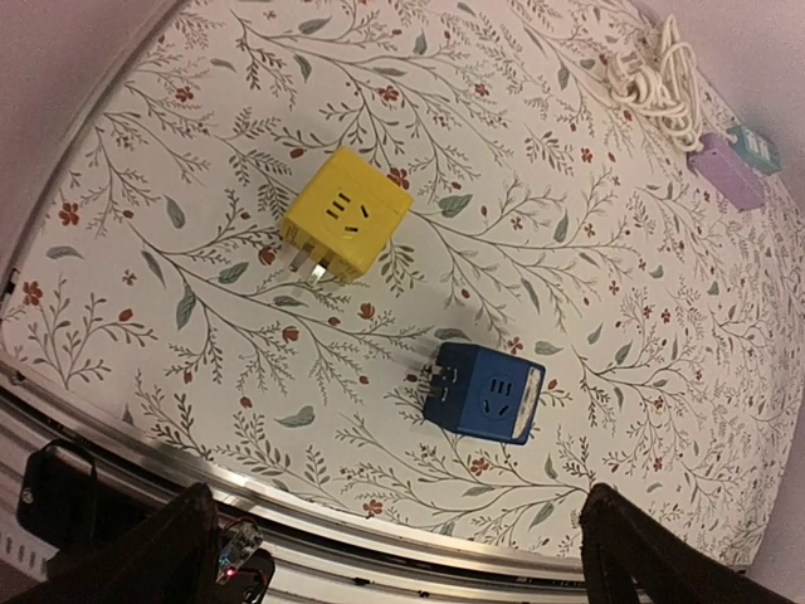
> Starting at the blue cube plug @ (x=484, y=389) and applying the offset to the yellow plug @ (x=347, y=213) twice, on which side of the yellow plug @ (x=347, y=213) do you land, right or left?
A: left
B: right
A
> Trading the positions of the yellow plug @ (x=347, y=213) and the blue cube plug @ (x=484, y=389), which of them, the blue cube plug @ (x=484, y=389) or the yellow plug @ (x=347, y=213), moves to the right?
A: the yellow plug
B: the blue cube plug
A
